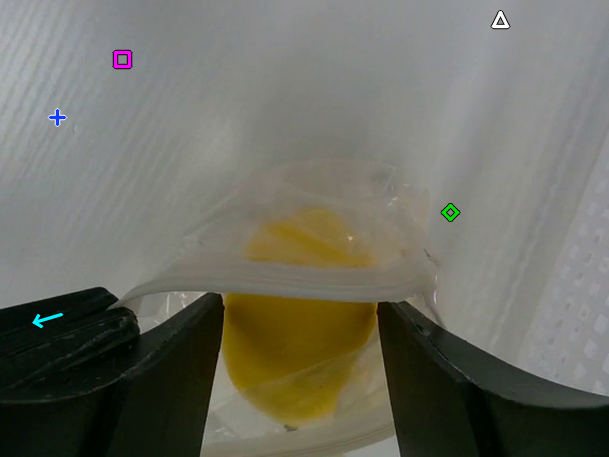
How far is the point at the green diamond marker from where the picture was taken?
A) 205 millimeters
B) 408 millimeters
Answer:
A)
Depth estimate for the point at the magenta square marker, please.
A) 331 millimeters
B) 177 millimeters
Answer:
B)
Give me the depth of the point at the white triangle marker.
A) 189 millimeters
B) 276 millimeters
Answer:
A)
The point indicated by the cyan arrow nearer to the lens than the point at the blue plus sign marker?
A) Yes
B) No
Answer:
A)
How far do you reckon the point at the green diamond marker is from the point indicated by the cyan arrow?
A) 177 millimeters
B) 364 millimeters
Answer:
A)
